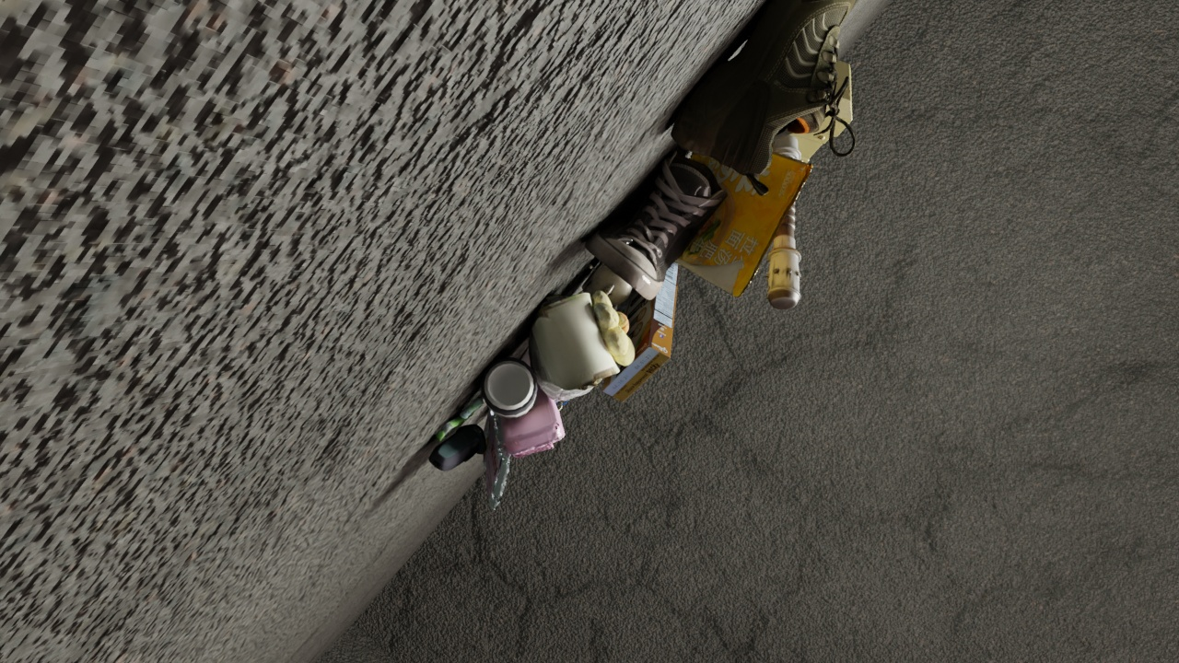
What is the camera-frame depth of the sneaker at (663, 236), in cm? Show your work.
Edge pixels: (706, 167), (616, 274)
Real size across the line of sight ≈ 14.9 cm
Size in the image = sqrt((706 - 616)^2 + (274 - 167)^2) = 140 px
Focal length ≈ 850 px
Depth = focal length * real size / size in the image = 850 * 14.9 / 140 = 90.5 cm
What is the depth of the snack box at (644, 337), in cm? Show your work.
Edge pixels: (677, 264), (624, 401)
Real size across the line of sight ≈ 18.8 cm
Size in the image = sqrt((677 - 624)^2 + (401 - 264)^2) = 147 px
Depth = focal length * real size / size in the image = 850 * 18.8 / 147 = 108.7 cm
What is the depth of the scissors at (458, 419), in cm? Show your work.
Edge pixels: (435, 440), (482, 398)
Real size across the line of sight ≈ 8.0 cm
Size in the image = sqrt((482 - 435)^2 + (440 - 398)^2) = 63 px
Depth = focal length * real size / size in the image = 850 * 8.0 / 63 = 107.9 cm
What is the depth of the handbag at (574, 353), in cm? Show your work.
Edge pixels: (549, 303), (586, 394)
Real size across the line of sight ≈ 11.8 cm
Size in the image = sqrt((586 - 549)^2 + (394 - 303)^2) = 98 px
Depth = focal length * real size / size in the image = 850 * 11.8 / 98 = 102.3 cm
